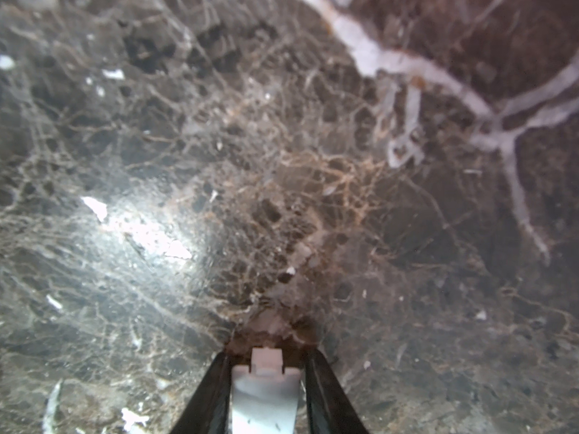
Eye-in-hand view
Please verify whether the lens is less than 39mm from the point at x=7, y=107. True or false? False
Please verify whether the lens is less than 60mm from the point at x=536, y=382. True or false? False
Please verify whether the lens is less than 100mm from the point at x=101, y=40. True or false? True
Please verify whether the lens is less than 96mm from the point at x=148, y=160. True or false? True
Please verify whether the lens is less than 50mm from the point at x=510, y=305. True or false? False
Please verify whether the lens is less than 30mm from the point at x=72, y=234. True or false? False
